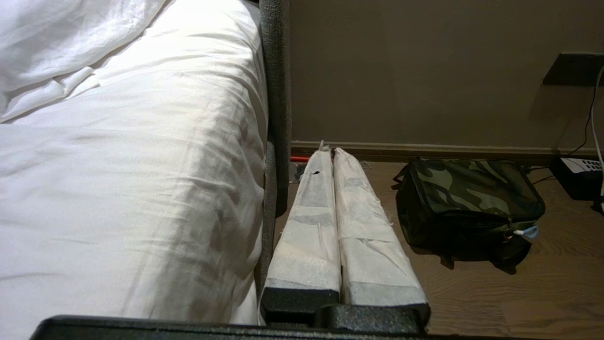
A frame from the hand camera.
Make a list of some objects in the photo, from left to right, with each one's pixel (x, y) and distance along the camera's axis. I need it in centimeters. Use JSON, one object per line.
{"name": "white duvet", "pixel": [47, 47], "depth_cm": 32.7}
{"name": "bed", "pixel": [154, 185], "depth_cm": 24.3}
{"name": "camouflage bag", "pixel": [472, 209], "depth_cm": 73.6}
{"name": "black wall socket", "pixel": [573, 69], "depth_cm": 83.4}

